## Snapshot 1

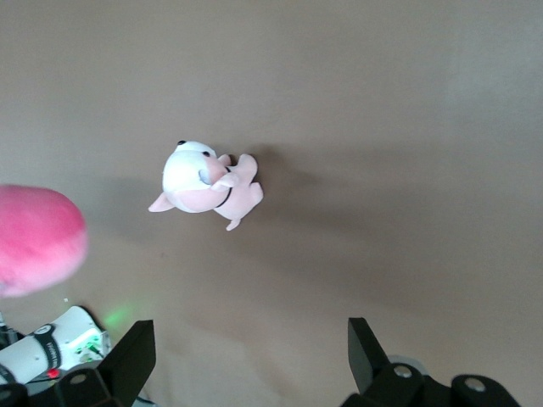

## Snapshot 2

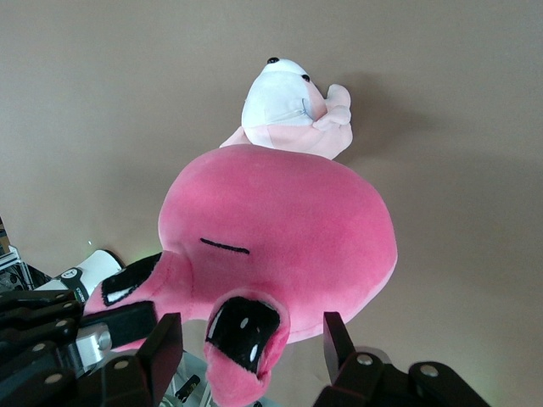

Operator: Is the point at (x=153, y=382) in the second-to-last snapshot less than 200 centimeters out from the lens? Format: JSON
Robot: {"estimate": true}
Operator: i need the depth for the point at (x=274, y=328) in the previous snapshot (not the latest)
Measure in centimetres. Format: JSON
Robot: {"estimate_cm": 69.2}
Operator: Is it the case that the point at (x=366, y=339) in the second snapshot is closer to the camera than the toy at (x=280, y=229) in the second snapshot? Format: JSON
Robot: {"estimate": false}
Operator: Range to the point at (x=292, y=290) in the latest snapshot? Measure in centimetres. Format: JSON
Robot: {"estimate_cm": 20.4}
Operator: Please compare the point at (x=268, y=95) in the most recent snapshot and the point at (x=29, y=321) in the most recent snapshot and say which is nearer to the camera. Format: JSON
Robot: {"estimate": "point at (x=29, y=321) in the most recent snapshot"}
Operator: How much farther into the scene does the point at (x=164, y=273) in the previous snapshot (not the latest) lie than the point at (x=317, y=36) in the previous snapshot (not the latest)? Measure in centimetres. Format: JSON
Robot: {"estimate_cm": 31.2}
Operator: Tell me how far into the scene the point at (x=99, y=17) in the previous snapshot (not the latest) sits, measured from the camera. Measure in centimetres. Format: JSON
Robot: {"estimate_cm": 70.0}
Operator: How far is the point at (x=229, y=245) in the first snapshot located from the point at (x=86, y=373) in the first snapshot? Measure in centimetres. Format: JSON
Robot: {"estimate_cm": 58.6}
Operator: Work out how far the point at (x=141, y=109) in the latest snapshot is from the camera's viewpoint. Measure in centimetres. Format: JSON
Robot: {"estimate_cm": 69.2}
